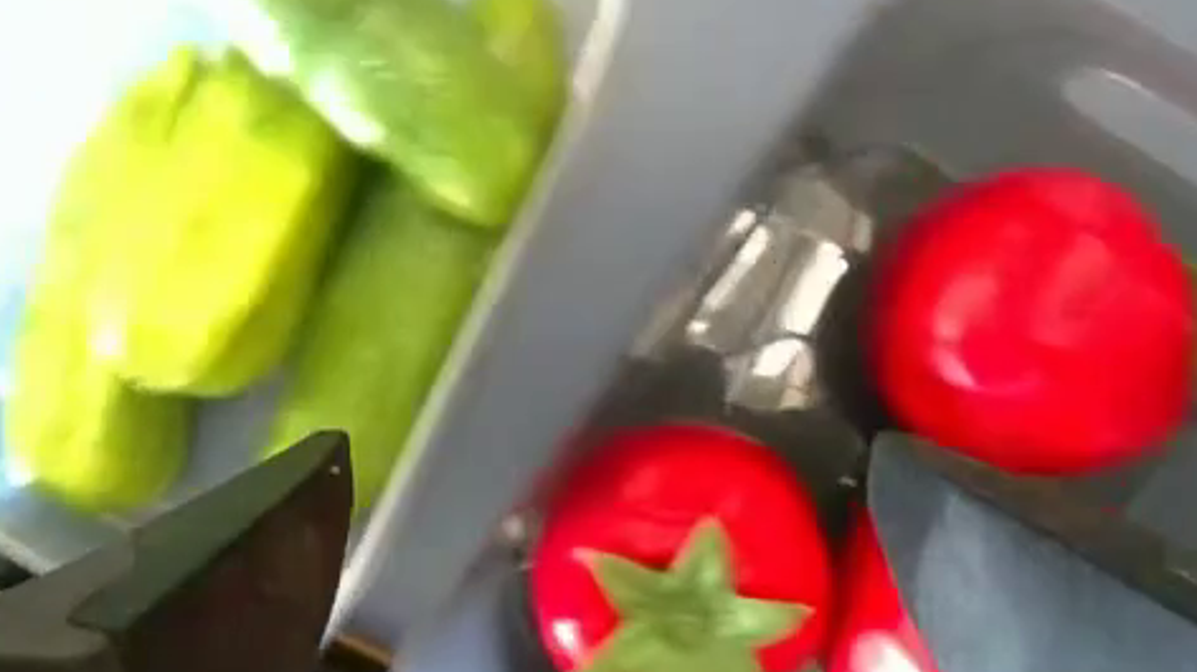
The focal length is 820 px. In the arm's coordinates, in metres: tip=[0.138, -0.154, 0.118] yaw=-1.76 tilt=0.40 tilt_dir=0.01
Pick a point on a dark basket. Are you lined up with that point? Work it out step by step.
Dark basket: at (1142, 87)
Spot straight below the gripper: (615, 406)
Error right in the picture ≈ 0.146 m
Error up in the picture ≈ 0.088 m
Picture right, in the arm's axes = (cos(yaw), sin(yaw)) = (cos(-1.76), sin(-1.76)) = (-0.188, -0.982)
Picture up, in the arm's axes = (-sin(yaw), cos(yaw)) = (0.982, -0.188)
Move = error right × picture right + error up × picture up = 0.146 × (-0.188, -0.982) + 0.088 × (0.982, -0.188) = (0.059, -0.160) m
Goal = tip + move = (0.138, -0.154) + (0.059, -0.160) = (0.197, -0.314) m
Length of the move = √(0.059² + (-0.160)²) = 0.171 m
Lined up (within 0.02 m)? 0.171 ≥ 0.02, so no
